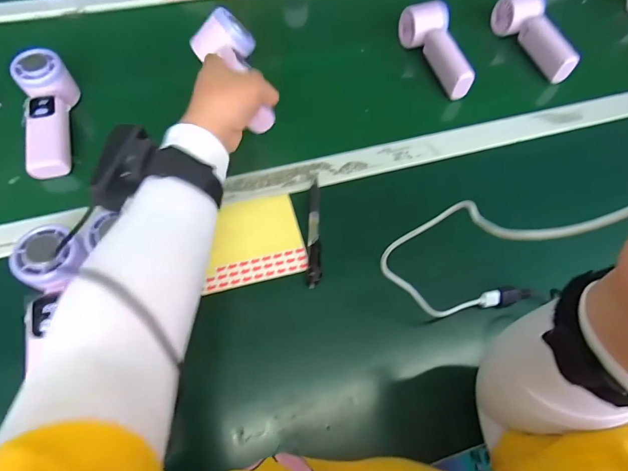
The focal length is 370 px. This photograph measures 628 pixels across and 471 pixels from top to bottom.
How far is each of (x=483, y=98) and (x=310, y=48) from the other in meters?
0.402

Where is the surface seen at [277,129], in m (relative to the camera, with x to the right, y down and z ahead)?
(-0.090, -0.259, 0.899)

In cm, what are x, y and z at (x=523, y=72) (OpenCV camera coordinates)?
(34.2, -26.7, 60.2)

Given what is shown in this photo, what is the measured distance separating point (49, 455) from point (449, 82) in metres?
0.565

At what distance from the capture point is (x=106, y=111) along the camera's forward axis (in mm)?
533

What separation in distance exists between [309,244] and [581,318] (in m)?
0.259

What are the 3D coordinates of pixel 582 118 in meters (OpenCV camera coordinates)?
(0.372, -0.163, 0.511)

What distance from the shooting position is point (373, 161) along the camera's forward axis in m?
0.464

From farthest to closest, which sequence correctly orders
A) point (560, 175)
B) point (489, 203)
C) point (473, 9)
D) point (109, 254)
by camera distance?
point (473, 9) → point (489, 203) → point (560, 175) → point (109, 254)

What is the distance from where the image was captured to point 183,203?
0.915 ft

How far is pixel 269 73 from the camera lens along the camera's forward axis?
852 mm

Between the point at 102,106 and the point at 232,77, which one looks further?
the point at 102,106

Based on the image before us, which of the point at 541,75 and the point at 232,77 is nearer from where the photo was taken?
the point at 232,77

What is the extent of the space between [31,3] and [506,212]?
79.9 cm

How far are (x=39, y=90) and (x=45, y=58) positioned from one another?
0.129 feet

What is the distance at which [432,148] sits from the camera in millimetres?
482

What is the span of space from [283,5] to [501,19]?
427 millimetres

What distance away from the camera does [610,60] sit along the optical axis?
0.761 m

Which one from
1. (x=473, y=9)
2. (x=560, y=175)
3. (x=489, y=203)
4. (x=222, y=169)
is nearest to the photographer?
(x=222, y=169)

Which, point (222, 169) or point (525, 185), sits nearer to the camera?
point (222, 169)

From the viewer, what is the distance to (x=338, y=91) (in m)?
0.852

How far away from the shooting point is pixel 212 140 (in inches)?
12.10

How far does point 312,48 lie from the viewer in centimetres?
84.3
